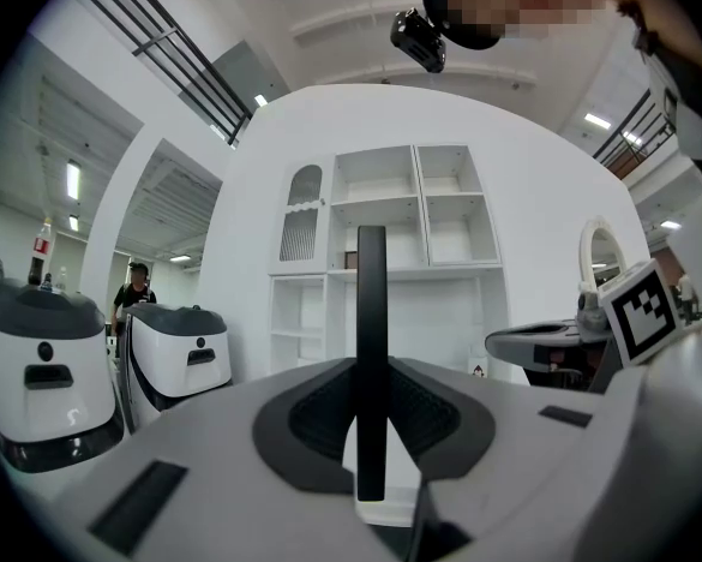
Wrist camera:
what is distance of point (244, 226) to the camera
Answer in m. 1.277 metres
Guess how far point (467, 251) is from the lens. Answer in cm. 79.8 centimetres
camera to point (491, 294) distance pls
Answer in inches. 25.3 inches
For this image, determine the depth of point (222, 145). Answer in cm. 143.9 centimetres
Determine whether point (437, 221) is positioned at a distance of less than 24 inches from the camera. nope
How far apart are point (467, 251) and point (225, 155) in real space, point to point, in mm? 2404 millimetres
